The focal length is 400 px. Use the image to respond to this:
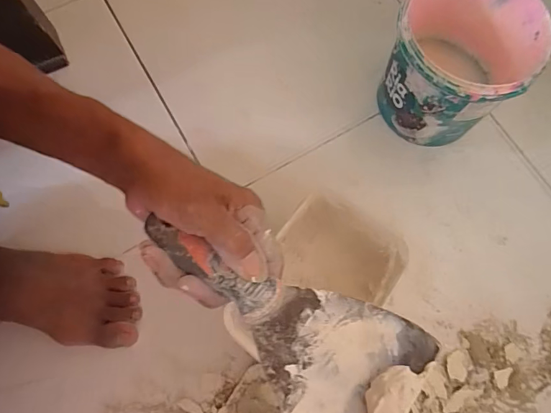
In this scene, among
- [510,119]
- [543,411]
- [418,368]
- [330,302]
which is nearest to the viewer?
[418,368]

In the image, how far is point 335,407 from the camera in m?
0.22

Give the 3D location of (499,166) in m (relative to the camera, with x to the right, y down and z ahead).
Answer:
(0.310, -0.056, 0.542)

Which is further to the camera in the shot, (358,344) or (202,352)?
(202,352)

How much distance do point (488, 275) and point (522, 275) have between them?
4.3 cm

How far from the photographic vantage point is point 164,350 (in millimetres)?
496

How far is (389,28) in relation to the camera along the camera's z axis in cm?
64.0

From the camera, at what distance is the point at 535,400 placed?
0.47 m

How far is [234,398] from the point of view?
1.537 ft

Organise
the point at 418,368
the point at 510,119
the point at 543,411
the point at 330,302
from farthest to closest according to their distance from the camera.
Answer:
the point at 510,119 → the point at 543,411 → the point at 330,302 → the point at 418,368

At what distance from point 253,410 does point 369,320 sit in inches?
11.04

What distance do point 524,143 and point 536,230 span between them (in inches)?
4.91

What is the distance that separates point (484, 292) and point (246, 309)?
391 millimetres

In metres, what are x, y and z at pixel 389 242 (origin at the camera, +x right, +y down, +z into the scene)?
(0.134, 0.042, 0.464)

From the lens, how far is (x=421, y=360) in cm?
23.3

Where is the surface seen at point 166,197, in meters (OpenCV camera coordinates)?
(-0.070, -0.006, 0.259)

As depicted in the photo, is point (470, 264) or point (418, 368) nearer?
point (418, 368)

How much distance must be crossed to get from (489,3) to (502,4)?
14 mm

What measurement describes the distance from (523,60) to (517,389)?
0.39 metres

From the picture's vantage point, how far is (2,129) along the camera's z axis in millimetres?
322

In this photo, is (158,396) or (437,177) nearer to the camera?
(158,396)

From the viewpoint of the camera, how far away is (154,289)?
1.693ft

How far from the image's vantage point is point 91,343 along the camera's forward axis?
1.560 ft
